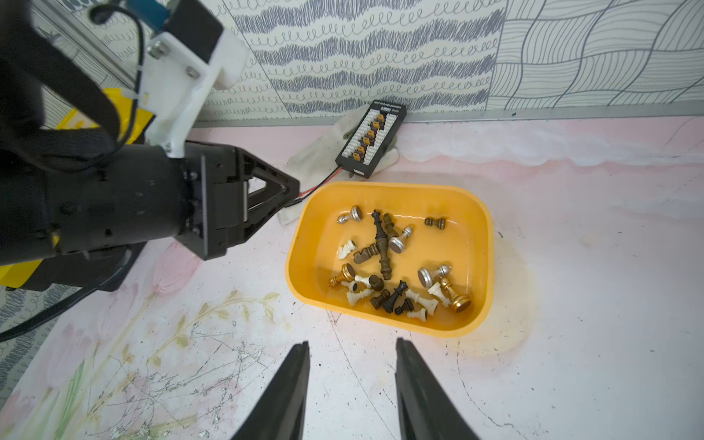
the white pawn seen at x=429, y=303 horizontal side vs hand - right
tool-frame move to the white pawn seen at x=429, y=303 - right 3.8 inches; down 5.4 inches; forward 6.4 inches
